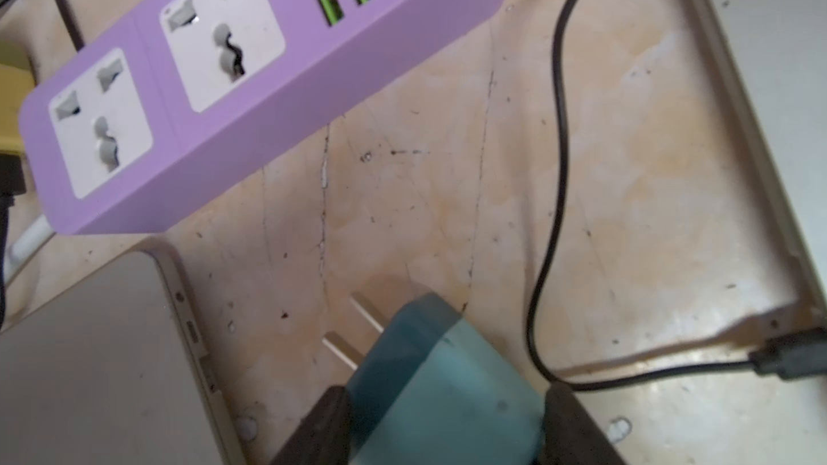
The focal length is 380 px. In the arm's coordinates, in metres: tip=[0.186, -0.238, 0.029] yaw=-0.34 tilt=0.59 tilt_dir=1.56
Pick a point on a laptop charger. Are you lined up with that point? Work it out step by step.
Laptop charger: at (424, 367)
Spot straight below the gripper: (442, 406)
Error right in the picture ≈ -0.002 m
Error up in the picture ≈ 0.011 m
Picture right, in the arm's axes = (cos(yaw), sin(yaw)) = (cos(-0.34), sin(-0.34)) = (0.943, -0.333)
Picture up, in the arm's axes = (-sin(yaw), cos(yaw)) = (0.333, 0.943)
Move = error right · picture right + error up · picture up = -0.002 · (0.943, -0.333) + 0.011 · (0.333, 0.943) = (0.002, 0.011) m
Goal = tip + move = (0.186, -0.238) + (0.002, 0.011) = (0.188, -0.227) m
Length of the move = √(0.002² + 0.011²) = 0.011 m
Lined up (within 0.02 m)? 0.011 < 0.02, so yes
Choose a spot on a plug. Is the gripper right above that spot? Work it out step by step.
Plug: at (798, 353)
Spot straight below the gripper: (442, 406)
Error right in the picture ≈ 0.084 m
Error up in the picture ≈ 0.013 m
Picture right, in the arm's axes = (cos(yaw), sin(yaw)) = (cos(-0.34), sin(-0.34)) = (0.943, -0.333)
Picture up, in the arm's axes = (-sin(yaw), cos(yaw)) = (0.333, 0.943)
Move = error right · picture right + error up · picture up = 0.084 · (0.943, -0.333) + 0.013 · (0.333, 0.943) = (0.084, -0.016) m
Goal = tip + move = (0.186, -0.238) + (0.084, -0.016) = (0.270, -0.254) m
Length of the move = √(0.084² + (-0.016)²) = 0.086 m
Lined up (within 0.02 m)? 0.086 ≥ 0.02, so no
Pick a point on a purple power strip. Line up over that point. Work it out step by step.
Purple power strip: at (258, 46)
Spot straight below the gripper: (442, 406)
Error right in the picture ≈ -0.048 m
Error up in the picture ≈ 0.088 m
Picture right, in the arm's axes = (cos(yaw), sin(yaw)) = (cos(-0.34), sin(-0.34)) = (0.943, -0.333)
Picture up, in the arm's axes = (-sin(yaw), cos(yaw)) = (0.333, 0.943)
Move = error right · picture right + error up · picture up = -0.048 · (0.943, -0.333) + 0.088 · (0.333, 0.943) = (-0.016, 0.099) m
Goal = tip + move = (0.186, -0.238) + (-0.016, 0.099) = (0.170, -0.139) m
Length of the move = √((-0.016)² + 0.099²) = 0.100 m
Lined up already (within 0.02 m)? 0.100 ≥ 0.02, so no
